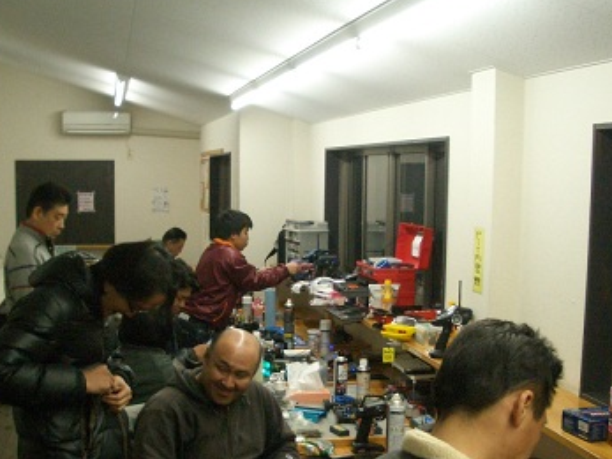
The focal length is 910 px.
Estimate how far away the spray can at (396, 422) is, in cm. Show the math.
Edge pixels: (396, 392), (395, 449)
Actual size ≈ 19.1 cm
Size in pixels = √((396 − 395)² + (449 − 392)²) = 57 px
Depth = focal length × actual size ÷ size in pixels = 910 × 19.1 ÷ 57 = 304.9 cm
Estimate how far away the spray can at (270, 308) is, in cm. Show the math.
Edge pixels: (270, 288), (270, 329)
Actual size ≈ 24.6 cm
Size in pixels = 329 − 288 = 41 px
Depth = focal length × actual size ÷ size in pixels = 910 × 24.6 ÷ 41 = 546.0 cm
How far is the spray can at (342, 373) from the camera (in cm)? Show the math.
Edge pixels: (341, 355), (341, 395)
Actual size ≈ 18.9 cm
Size in pixels = 395 − 355 = 40 px
Depth = focal length × actual size ÷ size in pixels = 910 × 18.9 ÷ 40 = 430.0 cm
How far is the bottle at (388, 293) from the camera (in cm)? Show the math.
Edge pixels: (388, 279), (388, 312)
Actual size ≈ 17.6 cm
Size in pixels = 312 − 279 = 33 px
Depth = focal length × actual size ÷ size in pixels = 910 × 17.6 ÷ 33 = 485.3 cm
